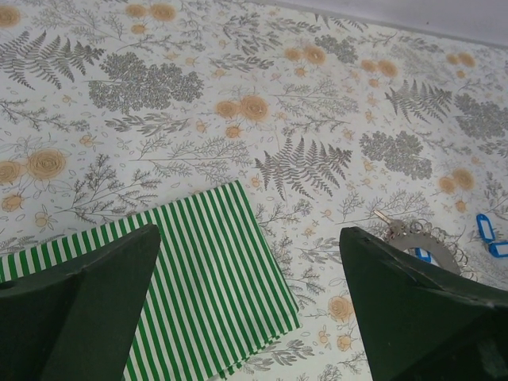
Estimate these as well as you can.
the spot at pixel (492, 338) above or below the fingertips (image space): below
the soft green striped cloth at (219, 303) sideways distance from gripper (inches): 1.4 to the left
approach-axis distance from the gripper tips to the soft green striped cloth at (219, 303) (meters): 0.043
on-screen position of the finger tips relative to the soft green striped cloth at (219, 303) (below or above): above
